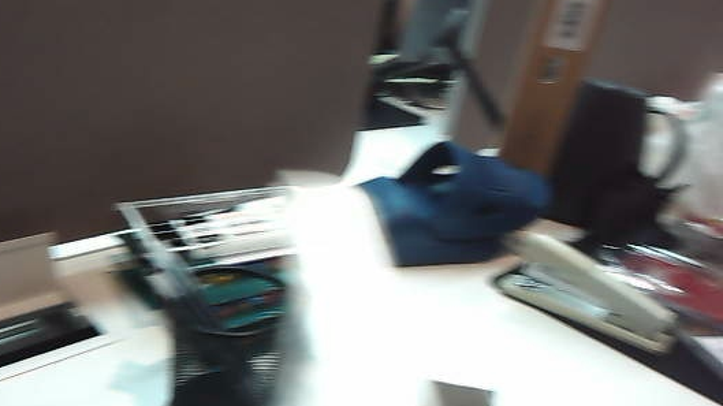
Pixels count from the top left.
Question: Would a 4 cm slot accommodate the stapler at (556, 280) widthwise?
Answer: no

